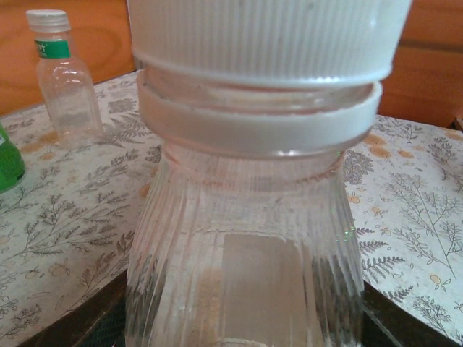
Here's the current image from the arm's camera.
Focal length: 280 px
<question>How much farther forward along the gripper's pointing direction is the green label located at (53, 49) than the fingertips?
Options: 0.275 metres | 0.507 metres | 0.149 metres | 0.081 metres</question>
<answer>0.275 metres</answer>
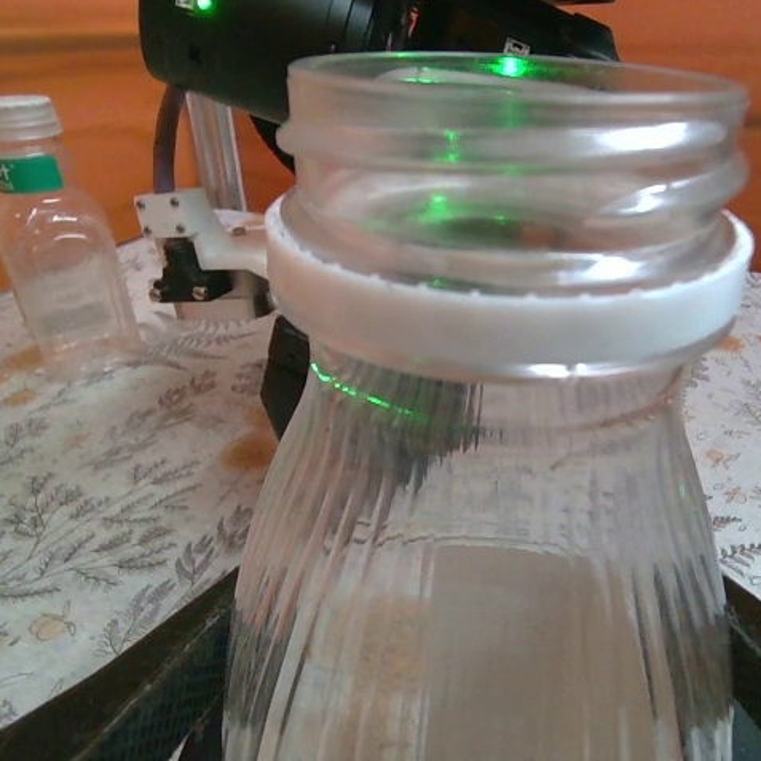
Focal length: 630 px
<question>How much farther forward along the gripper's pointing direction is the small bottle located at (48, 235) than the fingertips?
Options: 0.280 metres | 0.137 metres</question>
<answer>0.280 metres</answer>
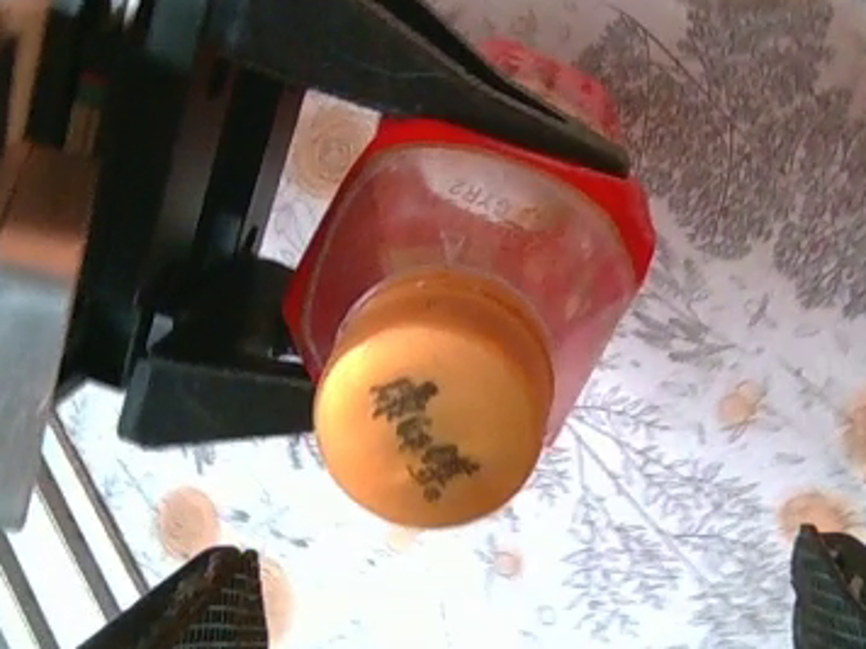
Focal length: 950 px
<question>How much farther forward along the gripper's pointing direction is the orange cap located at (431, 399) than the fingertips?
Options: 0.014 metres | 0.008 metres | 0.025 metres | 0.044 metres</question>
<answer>0.025 metres</answer>
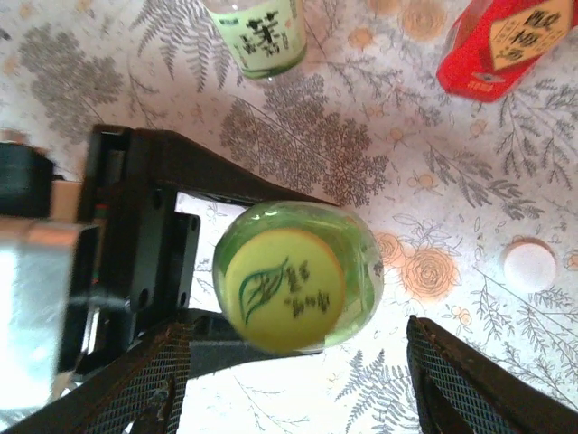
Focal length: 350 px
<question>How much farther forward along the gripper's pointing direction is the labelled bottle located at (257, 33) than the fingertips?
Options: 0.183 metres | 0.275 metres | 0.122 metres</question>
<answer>0.183 metres</answer>
